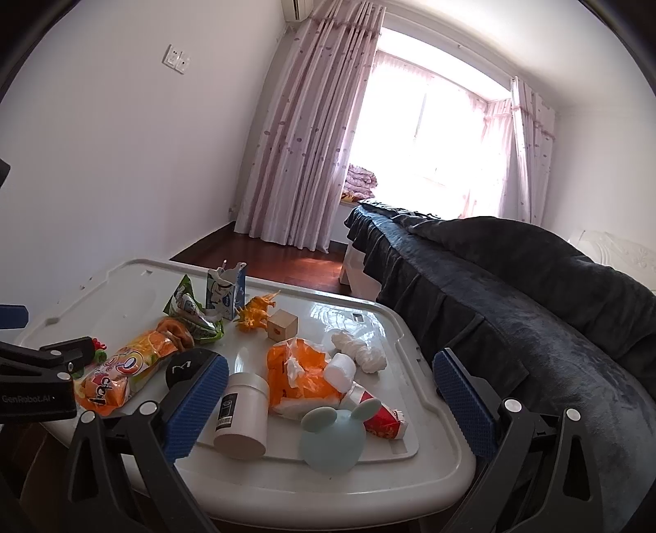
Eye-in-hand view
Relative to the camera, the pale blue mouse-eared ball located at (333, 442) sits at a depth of 7 in.
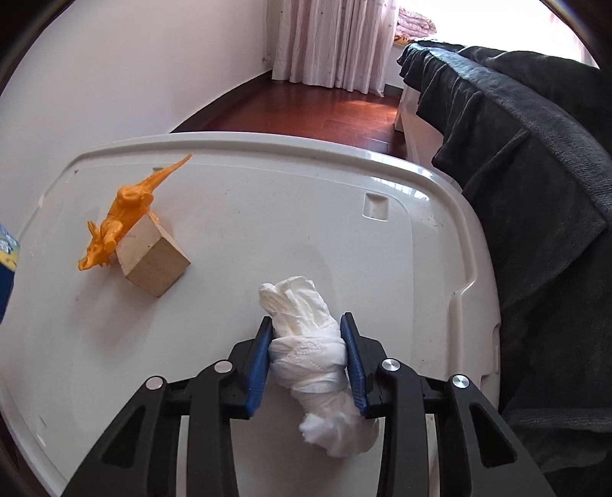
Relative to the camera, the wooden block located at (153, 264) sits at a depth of 5 in.
